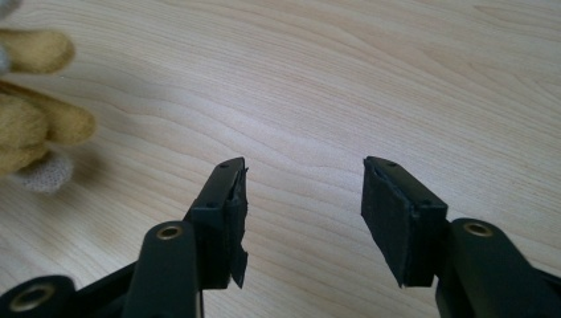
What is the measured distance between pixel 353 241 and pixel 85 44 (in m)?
0.258

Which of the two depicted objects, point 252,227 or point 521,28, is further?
point 521,28

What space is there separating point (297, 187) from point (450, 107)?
4.42 inches

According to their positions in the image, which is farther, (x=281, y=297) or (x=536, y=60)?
(x=536, y=60)

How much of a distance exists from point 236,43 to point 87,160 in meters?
0.135

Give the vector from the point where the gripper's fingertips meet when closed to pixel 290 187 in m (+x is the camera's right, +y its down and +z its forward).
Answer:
(-0.003, 0.011, 0.060)

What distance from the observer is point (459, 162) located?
0.557 ft

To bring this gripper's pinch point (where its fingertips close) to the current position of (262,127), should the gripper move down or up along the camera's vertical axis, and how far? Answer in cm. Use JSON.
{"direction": "up", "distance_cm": 2.7}

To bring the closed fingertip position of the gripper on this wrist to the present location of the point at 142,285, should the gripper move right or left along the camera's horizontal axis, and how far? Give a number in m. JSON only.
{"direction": "left", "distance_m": 0.034}

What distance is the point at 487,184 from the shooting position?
0.535 ft

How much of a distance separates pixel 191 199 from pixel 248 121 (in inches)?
2.46

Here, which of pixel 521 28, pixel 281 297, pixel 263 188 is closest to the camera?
pixel 281 297

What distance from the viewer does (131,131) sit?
7.77 inches

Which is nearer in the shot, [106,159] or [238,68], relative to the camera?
[106,159]

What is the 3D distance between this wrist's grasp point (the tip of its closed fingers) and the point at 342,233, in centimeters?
6.4

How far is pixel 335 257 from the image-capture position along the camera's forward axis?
155 millimetres

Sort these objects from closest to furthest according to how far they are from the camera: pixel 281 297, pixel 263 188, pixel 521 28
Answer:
pixel 281 297 < pixel 263 188 < pixel 521 28

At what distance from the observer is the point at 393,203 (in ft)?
0.256

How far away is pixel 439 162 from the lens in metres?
0.171

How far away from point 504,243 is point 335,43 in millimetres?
185

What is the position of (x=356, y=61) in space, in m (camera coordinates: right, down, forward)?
(0.055, -0.070, 0.206)

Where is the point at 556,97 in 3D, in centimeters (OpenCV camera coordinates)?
(17.5, -3.9, 18.1)

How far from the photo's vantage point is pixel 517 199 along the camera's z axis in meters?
0.159

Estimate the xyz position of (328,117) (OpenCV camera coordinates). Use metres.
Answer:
(0.032, -0.027, 0.190)

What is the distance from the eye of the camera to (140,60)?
0.734 feet

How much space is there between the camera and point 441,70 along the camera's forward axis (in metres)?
0.196

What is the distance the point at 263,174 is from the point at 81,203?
4.59 inches
